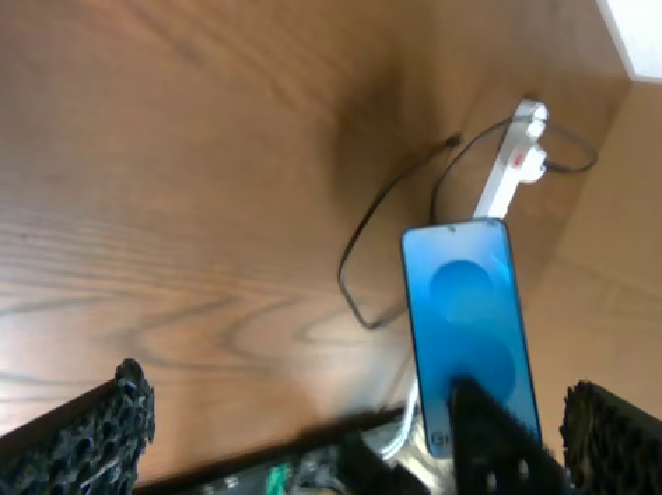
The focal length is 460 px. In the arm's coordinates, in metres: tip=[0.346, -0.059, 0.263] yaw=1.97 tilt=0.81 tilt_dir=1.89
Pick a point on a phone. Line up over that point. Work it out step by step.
Phone: at (470, 343)
Spot straight below the gripper: (17, 136)
Gap right in the picture ≈ 0.173 m
Gap up in the picture ≈ -0.130 m
Picture right, in the arm's axes = (cos(yaw), sin(yaw)) = (cos(1.97), sin(1.97)) = (-0.389, 0.921)
Picture up, in the arm's axes = (-sin(yaw), cos(yaw)) = (-0.921, -0.389)
Move = gap right × picture right + gap up × picture up = 0.173 × (-0.389, 0.921) + (-0.130) × (-0.921, -0.389) = (0.052, 0.210) m
New position = tip + move = (0.346, -0.059) + (0.052, 0.210) = (0.398, 0.151) m
Length of the move = √(0.052² + 0.210²) = 0.216 m
Already lined up (within 0.02 m)? 0.216 ≥ 0.02, so no
